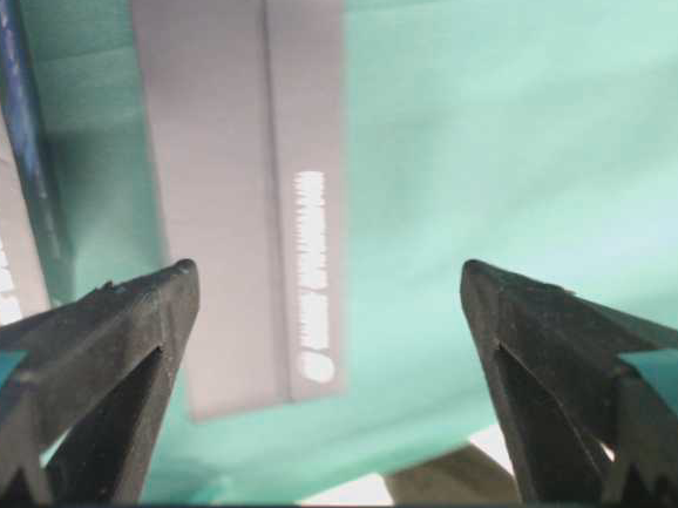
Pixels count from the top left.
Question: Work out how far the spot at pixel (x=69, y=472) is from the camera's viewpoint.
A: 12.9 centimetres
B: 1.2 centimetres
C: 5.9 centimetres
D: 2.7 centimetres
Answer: A

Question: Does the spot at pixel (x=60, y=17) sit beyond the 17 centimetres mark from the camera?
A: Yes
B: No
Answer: A

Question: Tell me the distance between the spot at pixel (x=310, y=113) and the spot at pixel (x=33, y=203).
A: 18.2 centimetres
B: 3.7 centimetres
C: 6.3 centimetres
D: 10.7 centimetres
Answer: D

